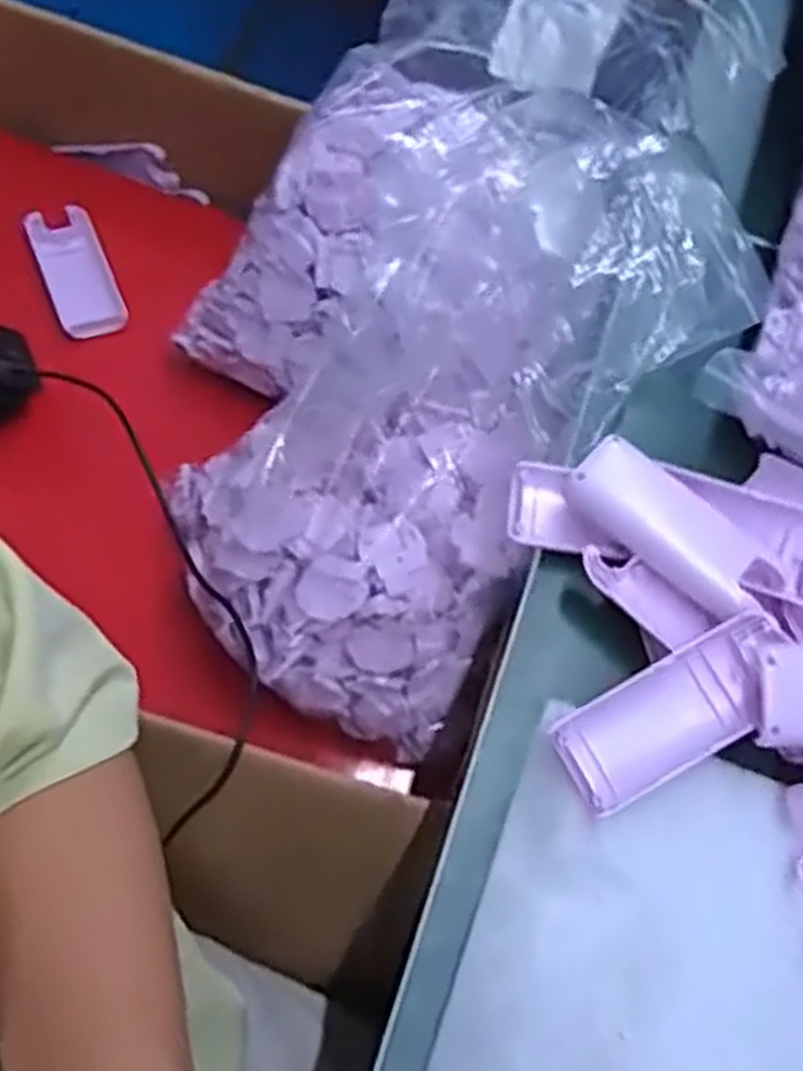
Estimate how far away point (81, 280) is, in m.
0.678
